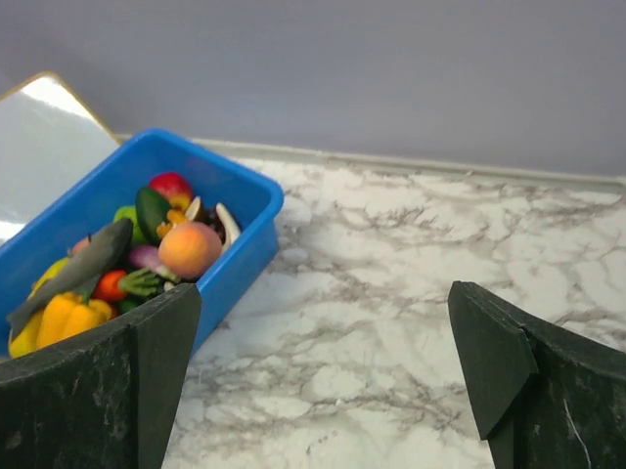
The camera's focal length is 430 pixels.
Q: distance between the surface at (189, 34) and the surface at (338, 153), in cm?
About 30.9 cm apart.

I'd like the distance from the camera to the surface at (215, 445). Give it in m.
Maybe 0.531 m.

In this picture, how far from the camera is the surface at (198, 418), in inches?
Depth: 21.8 in.

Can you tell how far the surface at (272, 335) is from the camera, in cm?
Roughly 59.9 cm.

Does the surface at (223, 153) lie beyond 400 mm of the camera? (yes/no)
Yes.

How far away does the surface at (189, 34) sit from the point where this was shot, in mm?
Depth: 675 mm.

